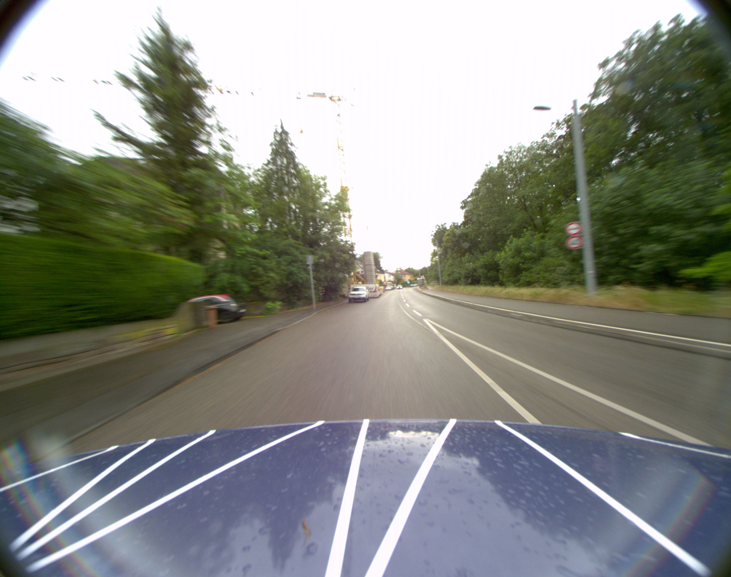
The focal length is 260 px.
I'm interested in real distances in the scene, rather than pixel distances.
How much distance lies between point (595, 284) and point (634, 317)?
6.17m

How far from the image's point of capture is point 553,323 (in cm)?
870

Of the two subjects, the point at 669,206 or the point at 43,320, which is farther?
the point at 669,206

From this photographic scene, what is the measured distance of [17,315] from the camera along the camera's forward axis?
4.31m

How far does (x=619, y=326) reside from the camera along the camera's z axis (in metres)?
7.39

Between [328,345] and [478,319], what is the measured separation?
7.01m

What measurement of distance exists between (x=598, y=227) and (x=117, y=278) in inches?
710

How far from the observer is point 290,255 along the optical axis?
63.9 ft

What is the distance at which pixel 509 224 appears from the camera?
26.7 m

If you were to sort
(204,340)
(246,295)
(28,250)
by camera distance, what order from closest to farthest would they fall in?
1. (28,250)
2. (204,340)
3. (246,295)

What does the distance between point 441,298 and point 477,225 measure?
1780 centimetres

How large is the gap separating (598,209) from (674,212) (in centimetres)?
240

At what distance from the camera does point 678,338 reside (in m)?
5.86

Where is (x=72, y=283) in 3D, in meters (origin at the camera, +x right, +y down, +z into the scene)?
(-5.68, -0.16, 4.95)

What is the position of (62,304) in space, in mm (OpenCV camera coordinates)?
(-5813, 252, 4903)

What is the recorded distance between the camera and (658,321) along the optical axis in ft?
24.7

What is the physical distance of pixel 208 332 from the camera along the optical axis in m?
10.0

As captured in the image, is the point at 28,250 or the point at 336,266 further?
the point at 336,266

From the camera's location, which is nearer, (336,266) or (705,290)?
(705,290)

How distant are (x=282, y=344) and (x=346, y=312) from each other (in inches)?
363

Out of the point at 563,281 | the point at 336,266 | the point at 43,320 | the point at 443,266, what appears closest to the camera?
the point at 43,320

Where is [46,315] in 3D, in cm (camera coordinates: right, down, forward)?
(-588, 44, 471)

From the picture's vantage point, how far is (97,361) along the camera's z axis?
593 cm
